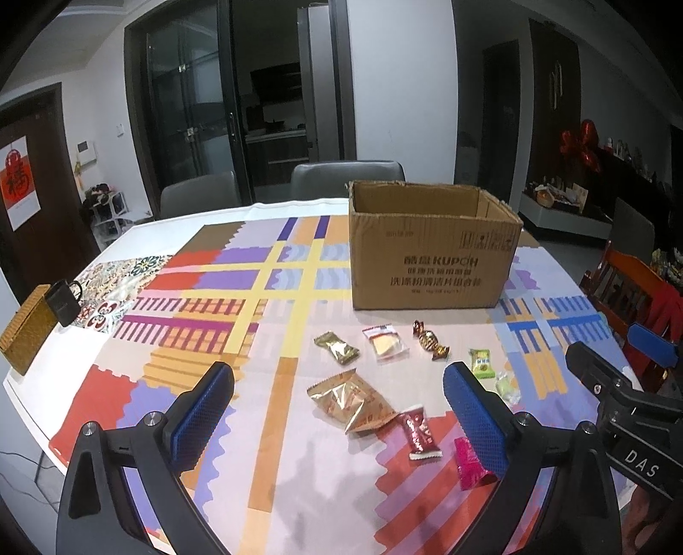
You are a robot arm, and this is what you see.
is the table at [273, 427] more distant from the lens than the patterned tablecloth at [239, 299] no
Tell me if the spot at pixel [544, 217] is nearer to the camera than 400cm. yes
Compute the depth of the spot at pixel [494, 200] in camera coordinates. Roughly is fine. 34cm
Quick one: depth of the spot at pixel [251, 93]? Roughly is fine. 273cm
Give me the range from the camera to the spot at pixel [428, 462]. Roughly is fine. 21cm
